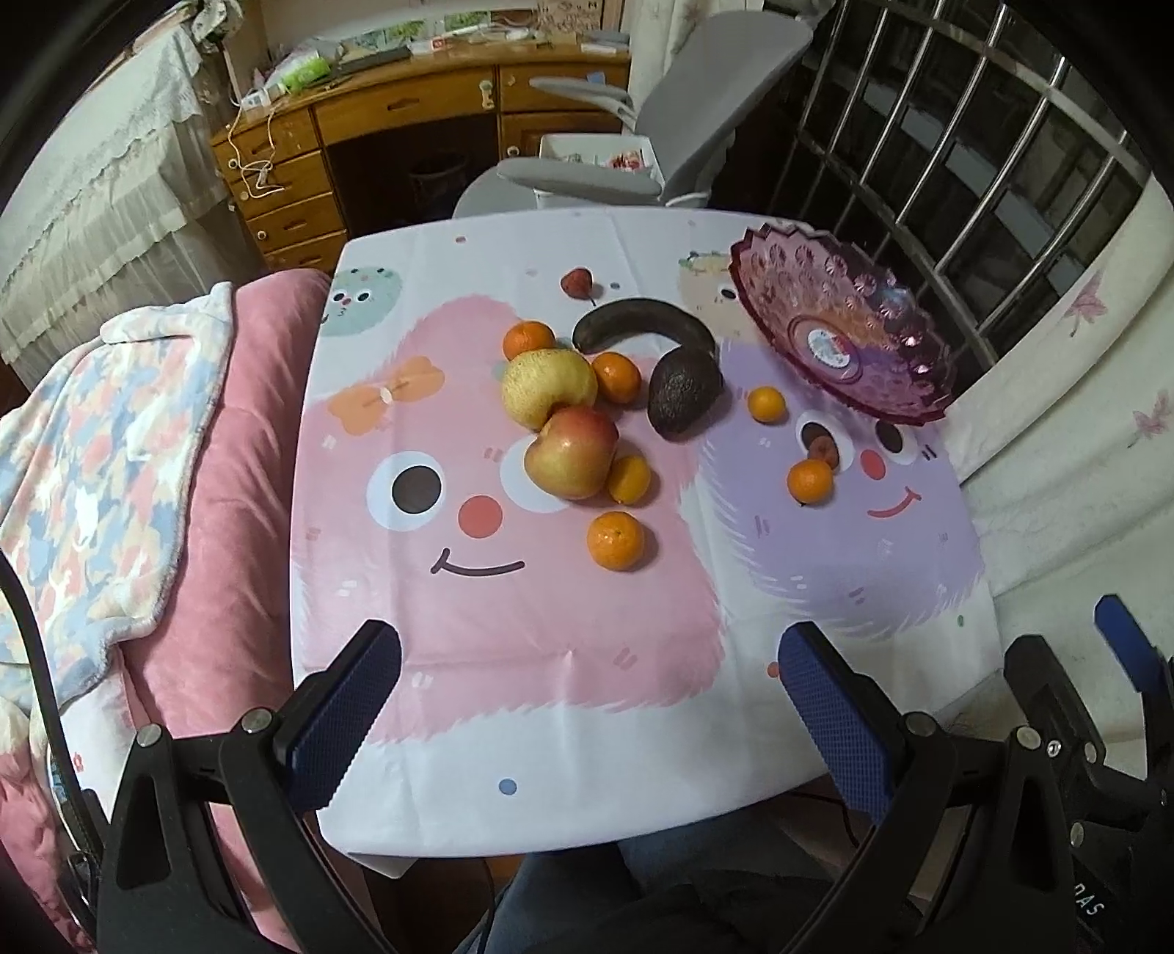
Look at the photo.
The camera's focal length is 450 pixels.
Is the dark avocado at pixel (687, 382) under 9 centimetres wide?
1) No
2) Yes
2
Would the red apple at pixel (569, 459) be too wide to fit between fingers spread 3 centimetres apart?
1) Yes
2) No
1
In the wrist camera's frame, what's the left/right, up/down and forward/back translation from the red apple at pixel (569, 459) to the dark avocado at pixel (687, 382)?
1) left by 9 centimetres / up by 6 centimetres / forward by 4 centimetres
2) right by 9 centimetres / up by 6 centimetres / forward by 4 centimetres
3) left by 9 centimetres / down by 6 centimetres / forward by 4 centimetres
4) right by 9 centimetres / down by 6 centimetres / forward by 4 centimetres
2
